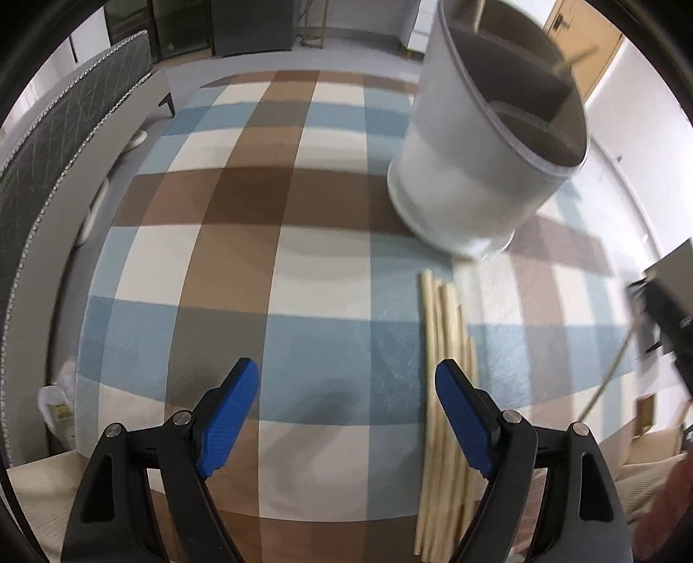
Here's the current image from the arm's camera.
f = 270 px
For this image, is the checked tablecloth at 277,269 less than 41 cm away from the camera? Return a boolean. True
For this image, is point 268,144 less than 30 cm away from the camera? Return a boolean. True
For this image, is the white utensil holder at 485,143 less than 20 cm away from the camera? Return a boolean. True
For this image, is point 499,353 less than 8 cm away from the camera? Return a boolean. False
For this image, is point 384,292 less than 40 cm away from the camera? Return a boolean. True
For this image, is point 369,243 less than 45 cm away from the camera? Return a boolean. True
